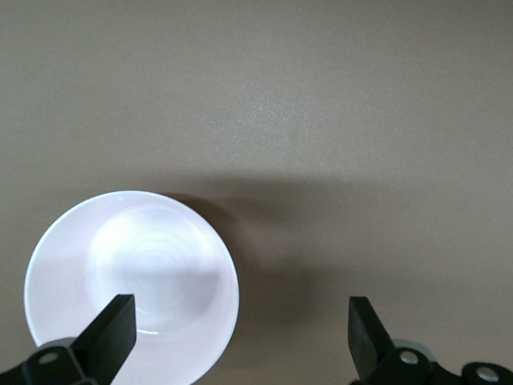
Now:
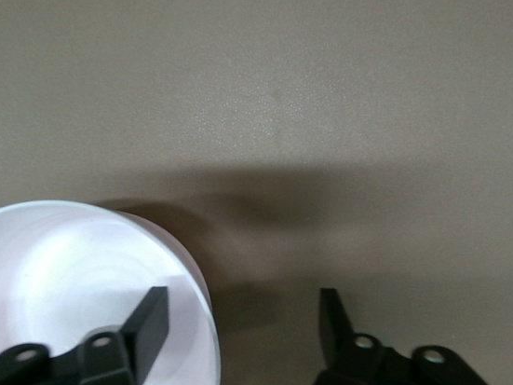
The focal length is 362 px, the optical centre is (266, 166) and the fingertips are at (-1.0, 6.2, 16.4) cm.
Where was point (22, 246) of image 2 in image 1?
[102, 219]
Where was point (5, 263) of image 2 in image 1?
[88, 229]
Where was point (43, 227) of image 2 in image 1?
[120, 207]
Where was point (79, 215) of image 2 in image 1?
[148, 201]
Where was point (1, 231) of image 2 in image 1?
[93, 209]
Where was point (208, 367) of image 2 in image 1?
[229, 318]
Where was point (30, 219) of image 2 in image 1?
[115, 201]
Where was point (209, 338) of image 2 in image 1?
[227, 298]
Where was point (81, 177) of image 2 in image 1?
[149, 176]
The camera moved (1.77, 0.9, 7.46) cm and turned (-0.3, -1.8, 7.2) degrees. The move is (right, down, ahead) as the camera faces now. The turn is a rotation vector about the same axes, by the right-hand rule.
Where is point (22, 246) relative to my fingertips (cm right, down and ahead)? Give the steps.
Same point in image 1: (102, 219)
Lens distortion: small
Corrected for the turn = (102, 219) rotated by (0.3, 1.8, -7.2) degrees = (123, 236)
Parallax in x = 123 − 22 = 101 px
Pixels from centre = 123 − 266 = -143 px
Depth = (focal length × move right − pixels from centre × move ahead) ÷ parallax = (362 × 1.77 − (-143) × 7.46) ÷ 101 = (640.74 − (-1066.78)) ÷ 101 = 1707.52 ÷ 101 = 16.9 cm
Right of the camera = (x − centre x) × depth ÷ focal length = (22 − 266) × 16.9 ÷ 362 = -11.4 cm
Down from the camera = (y − centre y) × depth ÷ focal length = (246 − 166) × 16.9 ÷ 362 = 3.7 cm
Offset = (right, down, depth) − fingertips = (-11.4, 3.7, 16.9) − (-1.0, 6.2, 16.4) = (-10.4, -2.5, 0.5) cm
If I closed now, would that point be between the fingertips? no
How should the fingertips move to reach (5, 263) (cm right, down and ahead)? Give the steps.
Same point in image 1: (88, 229)
Lens distortion: small
Corrected for the turn = (88, 229) rotated by (0.3, 1.8, -7.2) degrees = (111, 247)
Parallax in x = 111 − 5 = 106 px
Pixels from centre = 111 − 266 = -155 px
Depth = (focal length × move right − pixels from centre × move ahead) ÷ parallax = (362 × 1.77 − (-155) × 7.46) ÷ 106 = (640.74 − (-1156.3)) ÷ 106 = 1797.04 ÷ 106 = 17.0 cm
Right of the camera = (x − centre x) × depth ÷ focal length = (5 − 266) × 17.0 ÷ 362 = -12.3 cm
Down from the camera = (y − centre y) × depth ÷ focal length = (263 − 166) × 17.0 ÷ 362 = 4.6 cm
Offset = (right, down, depth) − fingertips = (-12.3, 4.6, 17.0) − (-1.0, 6.2, 16.4) = (-11.3, -1.6, 0.6) cm
If I closed now, would that point be between the fingertips? no
